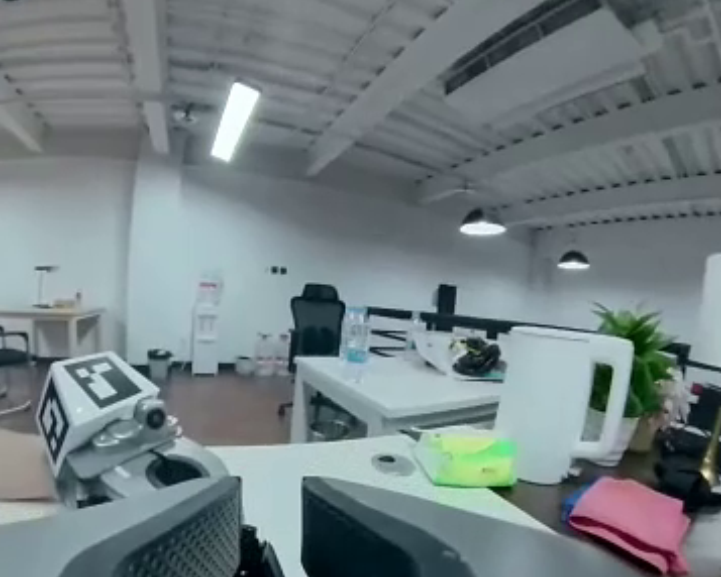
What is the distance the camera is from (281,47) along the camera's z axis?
6.936 feet

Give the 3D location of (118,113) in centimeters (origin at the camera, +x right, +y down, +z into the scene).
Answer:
(-242.3, -201.0, 240.7)

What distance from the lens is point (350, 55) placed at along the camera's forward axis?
2.274 m

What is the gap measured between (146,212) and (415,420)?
337.3cm

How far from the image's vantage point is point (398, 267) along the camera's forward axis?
14.248ft

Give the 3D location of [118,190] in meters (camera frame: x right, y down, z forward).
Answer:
(-2.581, -1.196, 2.640)

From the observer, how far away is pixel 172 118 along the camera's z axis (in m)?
2.631

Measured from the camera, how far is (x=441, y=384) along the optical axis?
97.1cm

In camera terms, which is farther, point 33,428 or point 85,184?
point 85,184

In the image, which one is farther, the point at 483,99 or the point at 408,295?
the point at 408,295

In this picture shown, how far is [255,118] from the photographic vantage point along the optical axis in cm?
303.5

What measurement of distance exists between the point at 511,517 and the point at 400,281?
160.06 inches

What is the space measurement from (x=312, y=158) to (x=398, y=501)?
4053mm

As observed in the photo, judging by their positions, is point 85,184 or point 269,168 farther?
point 269,168

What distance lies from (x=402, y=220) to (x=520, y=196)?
181.1 centimetres

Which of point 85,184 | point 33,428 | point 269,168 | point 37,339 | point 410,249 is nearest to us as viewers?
point 33,428

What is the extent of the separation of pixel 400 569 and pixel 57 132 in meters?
4.481

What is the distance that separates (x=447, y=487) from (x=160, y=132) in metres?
3.575

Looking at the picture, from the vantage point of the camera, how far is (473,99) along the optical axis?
2375 millimetres

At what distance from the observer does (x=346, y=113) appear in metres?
2.963

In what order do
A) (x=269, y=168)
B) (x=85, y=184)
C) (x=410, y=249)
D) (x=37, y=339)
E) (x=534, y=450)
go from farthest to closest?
1. (x=410, y=249)
2. (x=269, y=168)
3. (x=85, y=184)
4. (x=37, y=339)
5. (x=534, y=450)

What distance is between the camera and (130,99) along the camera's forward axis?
7.372ft

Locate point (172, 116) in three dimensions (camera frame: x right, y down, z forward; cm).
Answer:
(-179.7, -186.5, 256.8)
